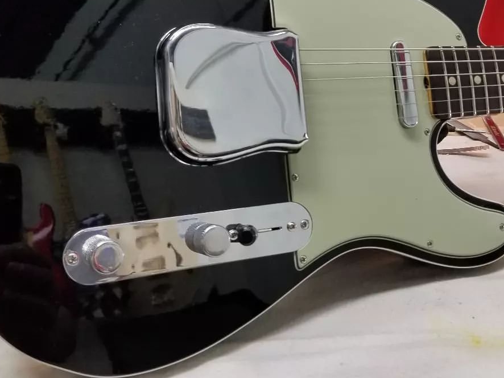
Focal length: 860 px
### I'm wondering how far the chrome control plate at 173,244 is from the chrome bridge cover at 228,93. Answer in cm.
10.6 centimeters

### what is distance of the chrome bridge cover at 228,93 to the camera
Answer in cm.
57.8 centimeters

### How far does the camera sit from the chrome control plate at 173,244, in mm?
565 millimeters

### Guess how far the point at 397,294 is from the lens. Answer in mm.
627 millimeters

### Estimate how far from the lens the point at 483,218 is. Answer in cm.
65.6 centimeters

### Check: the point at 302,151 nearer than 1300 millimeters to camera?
yep

